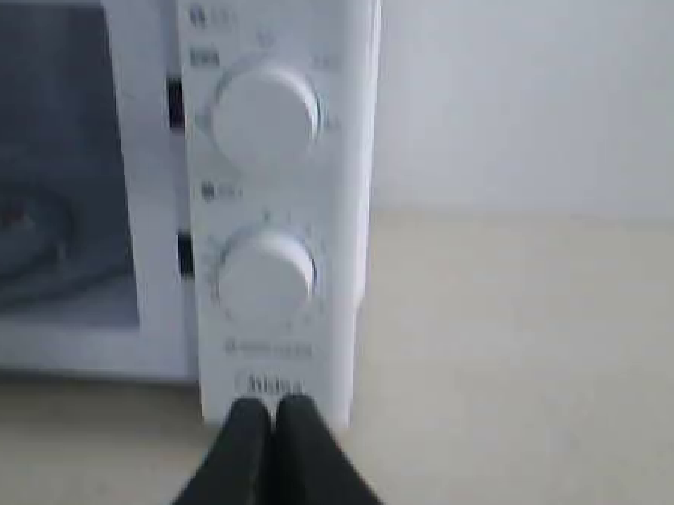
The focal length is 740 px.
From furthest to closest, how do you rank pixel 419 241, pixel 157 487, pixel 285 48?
1. pixel 419 241
2. pixel 157 487
3. pixel 285 48

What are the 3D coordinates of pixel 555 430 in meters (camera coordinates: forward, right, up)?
(0.446, 0.126, -0.103)

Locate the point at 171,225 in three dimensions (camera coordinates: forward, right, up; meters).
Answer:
(0.358, -0.081, 0.013)

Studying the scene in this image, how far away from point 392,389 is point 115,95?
25.2cm

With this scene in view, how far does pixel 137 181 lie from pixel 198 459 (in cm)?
16.1

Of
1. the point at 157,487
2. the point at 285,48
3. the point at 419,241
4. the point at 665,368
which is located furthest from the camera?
the point at 419,241

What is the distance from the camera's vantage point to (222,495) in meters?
0.084

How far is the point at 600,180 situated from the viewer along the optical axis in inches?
26.95

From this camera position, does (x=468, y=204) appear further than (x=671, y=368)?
Yes

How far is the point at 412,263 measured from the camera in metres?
0.628

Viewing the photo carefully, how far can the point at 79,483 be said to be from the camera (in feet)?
1.280

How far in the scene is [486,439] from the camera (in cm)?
43.6

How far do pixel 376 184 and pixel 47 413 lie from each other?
0.372 m

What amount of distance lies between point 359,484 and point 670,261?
614mm

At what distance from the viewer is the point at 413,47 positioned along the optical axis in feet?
2.080

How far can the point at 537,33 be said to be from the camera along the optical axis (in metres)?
0.624

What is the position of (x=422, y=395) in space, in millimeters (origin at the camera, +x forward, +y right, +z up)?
(469, 53, -89)

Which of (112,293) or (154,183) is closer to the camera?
(154,183)

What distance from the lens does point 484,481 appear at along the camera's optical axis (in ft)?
1.331

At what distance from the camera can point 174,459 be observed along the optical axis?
40.9 cm

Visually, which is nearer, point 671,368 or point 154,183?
point 154,183

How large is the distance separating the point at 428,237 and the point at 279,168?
0.367 metres

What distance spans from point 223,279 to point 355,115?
0.100m
